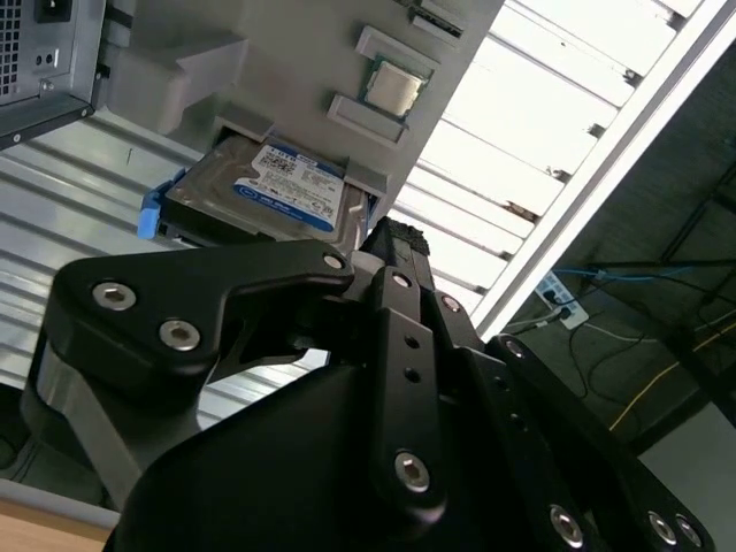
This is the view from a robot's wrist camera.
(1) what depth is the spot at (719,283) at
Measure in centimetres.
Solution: 132.7 cm
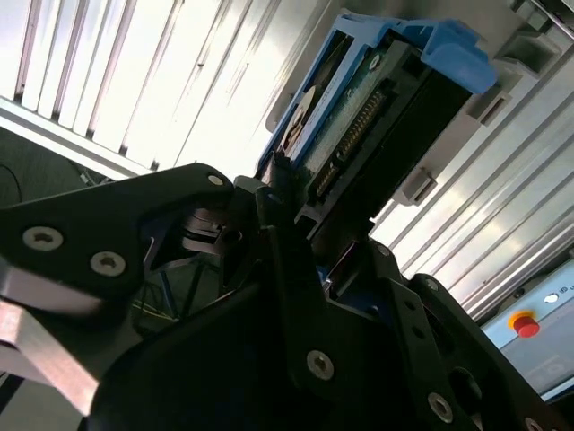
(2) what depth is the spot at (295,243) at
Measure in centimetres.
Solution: 9.7 cm
